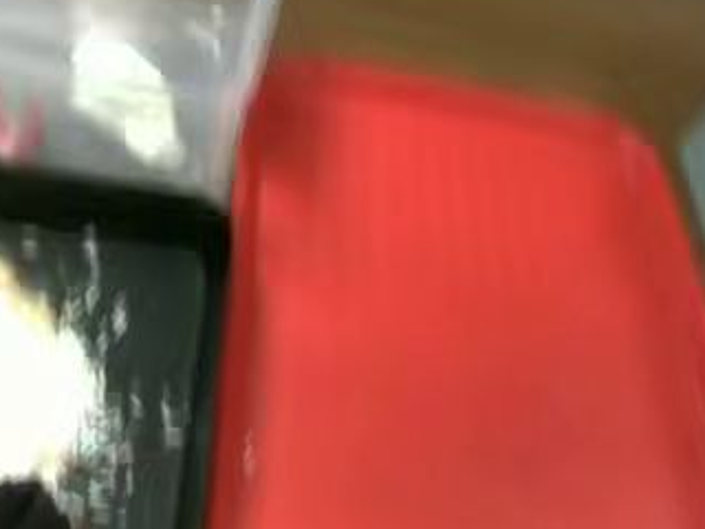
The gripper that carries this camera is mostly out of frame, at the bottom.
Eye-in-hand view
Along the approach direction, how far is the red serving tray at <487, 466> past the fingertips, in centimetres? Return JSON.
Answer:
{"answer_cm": 20.9}
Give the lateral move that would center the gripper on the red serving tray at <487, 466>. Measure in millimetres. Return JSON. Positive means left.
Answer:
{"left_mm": -40}
